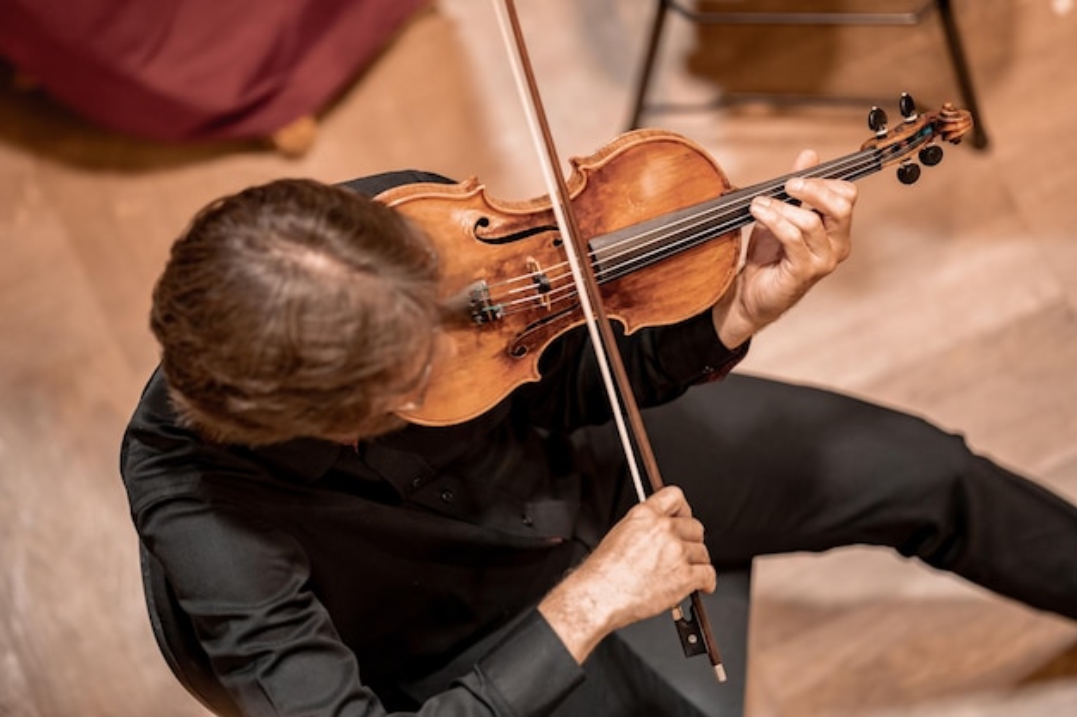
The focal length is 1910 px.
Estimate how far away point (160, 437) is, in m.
1.753
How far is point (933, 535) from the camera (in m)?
2.112
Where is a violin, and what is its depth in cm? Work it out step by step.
Position in the image: (625, 239)
Endpoints: (444, 312), (960, 110)
Span in pixels = √((960 - 444)² + (312 - 110)²) = 554 px
True span ≈ 54.0 cm
Depth = focal length · true span / span in pixels = 1910 · 54.0 / 554 = 186.2 cm
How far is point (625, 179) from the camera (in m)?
1.879
